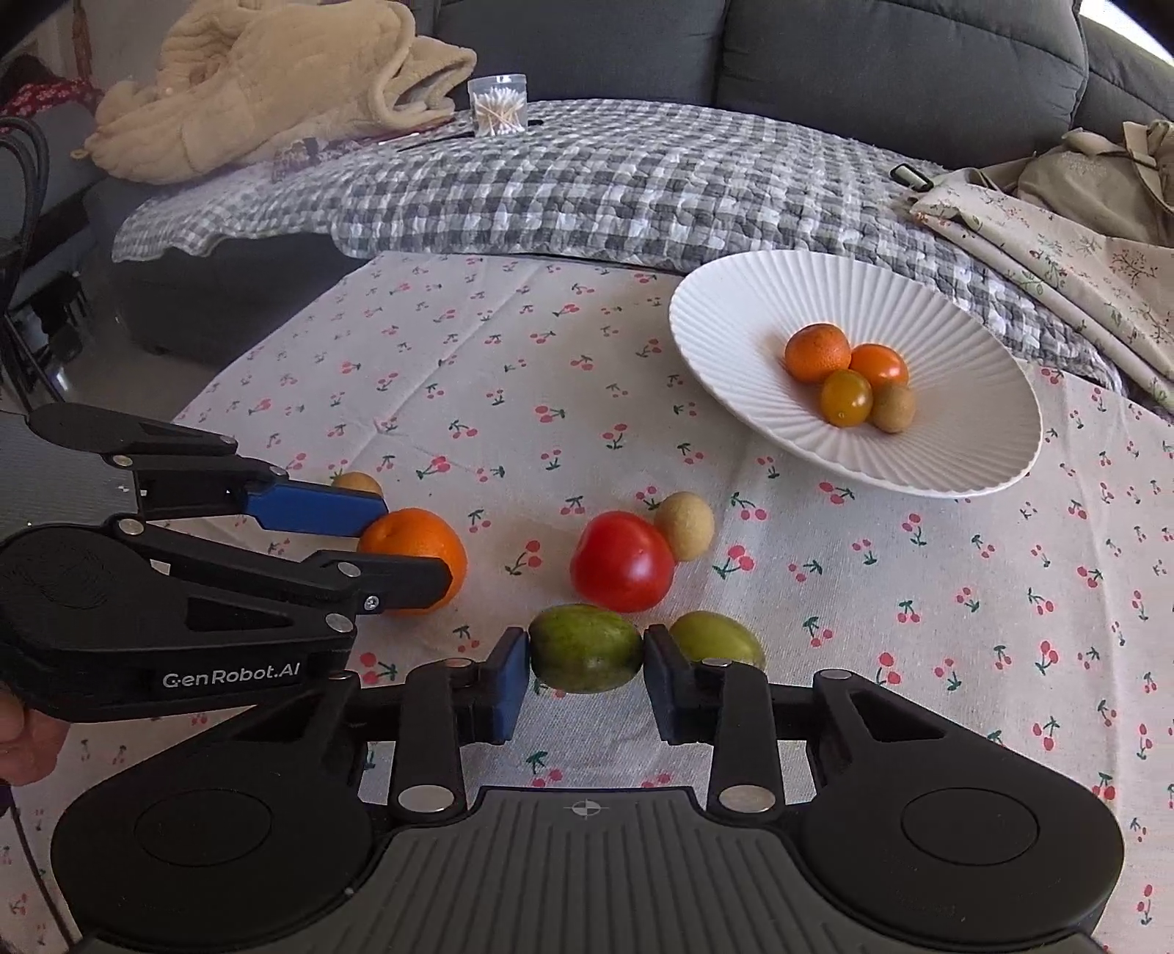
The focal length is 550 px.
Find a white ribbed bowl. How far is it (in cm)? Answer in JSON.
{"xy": [976, 432], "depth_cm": 23.1}
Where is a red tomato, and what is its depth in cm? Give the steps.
Pixel: (621, 564)
Opposite edges: (577, 545), (672, 580)
Apparent size = sqrt((672 - 577)**2 + (580 - 545)**2) = 101 px
Actual size ~ 3.8 cm
Depth = focal length * actual size / apparent size = 550 * 3.8 / 101 = 20.7 cm
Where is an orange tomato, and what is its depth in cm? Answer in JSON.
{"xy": [878, 362], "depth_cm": 25.9}
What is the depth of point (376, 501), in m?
0.199
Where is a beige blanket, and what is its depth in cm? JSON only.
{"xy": [315, 78], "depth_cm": 72.2}
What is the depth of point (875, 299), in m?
0.305
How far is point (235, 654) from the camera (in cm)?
9.0
